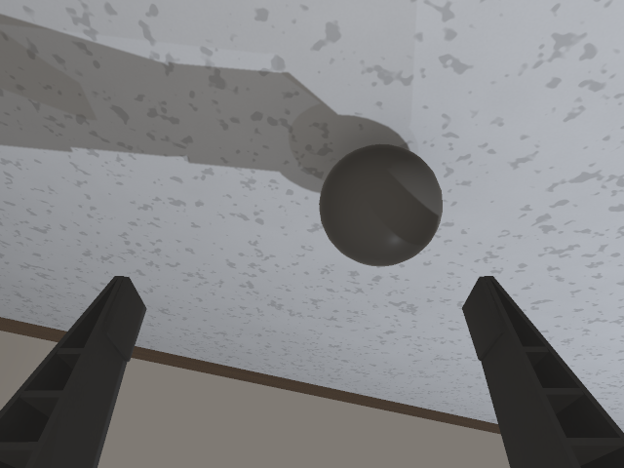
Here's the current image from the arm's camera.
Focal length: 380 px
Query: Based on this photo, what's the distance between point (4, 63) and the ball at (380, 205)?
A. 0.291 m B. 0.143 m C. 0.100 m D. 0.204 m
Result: B
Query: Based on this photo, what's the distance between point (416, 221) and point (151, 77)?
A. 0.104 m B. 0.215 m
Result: A
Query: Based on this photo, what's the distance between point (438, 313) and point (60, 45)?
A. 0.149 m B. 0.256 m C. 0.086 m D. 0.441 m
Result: B
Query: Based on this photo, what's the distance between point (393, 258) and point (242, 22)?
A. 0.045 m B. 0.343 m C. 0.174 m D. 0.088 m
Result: D
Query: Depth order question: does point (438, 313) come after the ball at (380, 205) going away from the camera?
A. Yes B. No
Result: A
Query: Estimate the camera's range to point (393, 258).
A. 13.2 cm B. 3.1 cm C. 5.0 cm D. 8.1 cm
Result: A
